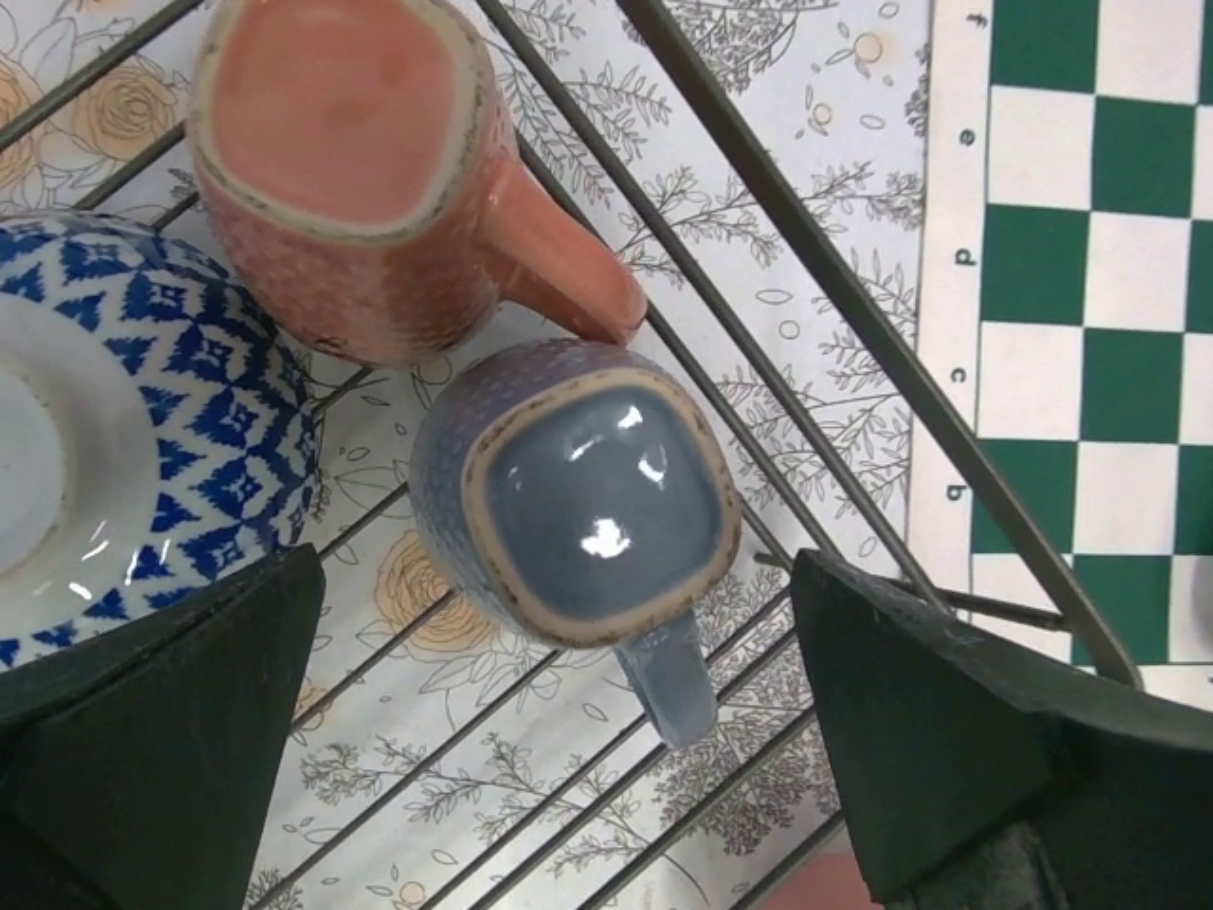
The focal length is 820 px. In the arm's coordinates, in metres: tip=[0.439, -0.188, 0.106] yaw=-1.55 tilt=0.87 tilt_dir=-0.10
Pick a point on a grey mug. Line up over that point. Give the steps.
Grey mug: at (577, 512)
Where the gripper would land: (549, 565)
Gap right in the image ≈ 0.002 m
Gap up in the image ≈ 0.011 m
Image right, in the arm's axes = (cos(yaw), sin(yaw)) = (cos(-1.55), sin(-1.55)) = (0.021, -1.000)
Image up, in the arm's axes = (-sin(yaw), cos(yaw)) = (1.000, 0.021)
Move = gap right × image right + gap up × image up = 0.002 × (0.021, -1.000) + 0.011 × (1.000, 0.021) = (0.011, -0.002) m
Target = tip + move = (0.439, -0.188) + (0.011, -0.002) = (0.450, -0.190) m
Length of the move = √(0.011² + (-0.002)²) = 0.011 m
Lined up to begin with (within 0.02 m)? 0.011 < 0.02, so yes
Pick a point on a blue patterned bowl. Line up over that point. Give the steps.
Blue patterned bowl: at (35, 427)
Where the gripper would land: (549, 565)
Gap right in the image ≈ -0.095 m
Gap up in the image ≈ 0.025 m
Image right, in the arm's axes = (cos(yaw), sin(yaw)) = (cos(-1.55), sin(-1.55)) = (0.021, -1.000)
Image up, in the arm's axes = (-sin(yaw), cos(yaw)) = (1.000, 0.021)
Move = gap right × image right + gap up × image up = -0.095 × (0.021, -1.000) + 0.025 × (1.000, 0.021) = (0.023, 0.096) m
Target = tip + move = (0.439, -0.188) + (0.023, 0.096) = (0.462, -0.092) m
Length of the move = √(0.023² + 0.096²) = 0.099 m
Lined up to begin with (within 0.02 m)? 0.099 ≥ 0.02, so no
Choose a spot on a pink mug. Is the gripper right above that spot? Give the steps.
Pink mug: at (387, 218)
Where the gripper would land: (549, 565)
Gap right in the image ≈ -0.027 m
Gap up in the image ≈ 0.056 m
Image right, in the arm's axes = (cos(yaw), sin(yaw)) = (cos(-1.55), sin(-1.55)) = (0.021, -1.000)
Image up, in the arm's axes = (-sin(yaw), cos(yaw)) = (1.000, 0.021)
Move = gap right × image right + gap up × image up = -0.027 × (0.021, -1.000) + 0.056 × (1.000, 0.021) = (0.055, 0.028) m
Target = tip + move = (0.439, -0.188) + (0.055, 0.028) = (0.494, -0.160) m
Length of the move = √(0.055² + 0.028²) = 0.062 m
Lined up (within 0.02 m)? 0.062 ≥ 0.02, so no
